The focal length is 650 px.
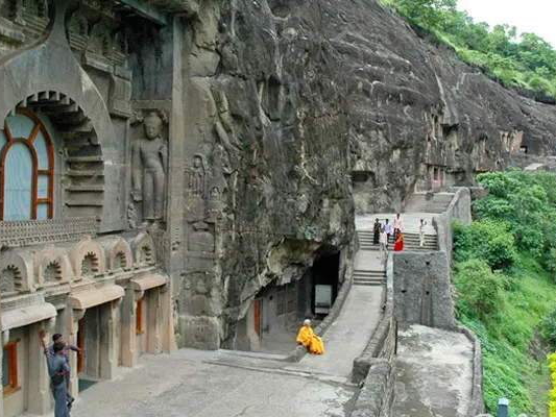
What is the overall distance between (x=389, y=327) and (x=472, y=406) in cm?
283

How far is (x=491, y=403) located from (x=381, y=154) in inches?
671

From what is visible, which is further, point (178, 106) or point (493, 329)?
point (493, 329)

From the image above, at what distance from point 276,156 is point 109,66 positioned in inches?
193

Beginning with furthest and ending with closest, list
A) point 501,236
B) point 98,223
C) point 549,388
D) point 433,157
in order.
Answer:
point 433,157, point 501,236, point 549,388, point 98,223

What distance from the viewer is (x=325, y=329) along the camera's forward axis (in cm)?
1644

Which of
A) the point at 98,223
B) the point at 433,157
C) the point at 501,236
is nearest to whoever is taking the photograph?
the point at 98,223

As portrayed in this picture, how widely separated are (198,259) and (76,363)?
12.3ft

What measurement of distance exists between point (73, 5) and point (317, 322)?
45.3 feet

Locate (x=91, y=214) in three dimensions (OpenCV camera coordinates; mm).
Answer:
(-3548, 109, 12275)

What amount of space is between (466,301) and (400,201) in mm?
11205

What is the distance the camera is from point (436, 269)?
2246 centimetres

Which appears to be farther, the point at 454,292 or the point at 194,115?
the point at 454,292

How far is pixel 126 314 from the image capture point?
40.5 feet

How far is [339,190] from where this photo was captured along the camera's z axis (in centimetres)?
1993

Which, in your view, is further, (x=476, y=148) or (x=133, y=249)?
(x=476, y=148)

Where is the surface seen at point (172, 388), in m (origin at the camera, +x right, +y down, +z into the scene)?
(-1.81, 3.10, 11.15)

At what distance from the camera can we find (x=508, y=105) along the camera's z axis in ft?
167

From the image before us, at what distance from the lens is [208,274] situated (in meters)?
13.7

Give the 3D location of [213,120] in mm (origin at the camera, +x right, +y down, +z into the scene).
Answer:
(-1359, -1850, 13627)

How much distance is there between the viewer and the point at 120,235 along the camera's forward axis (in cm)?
1299

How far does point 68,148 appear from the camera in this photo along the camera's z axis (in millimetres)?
12039

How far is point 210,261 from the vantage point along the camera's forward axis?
13.7 meters
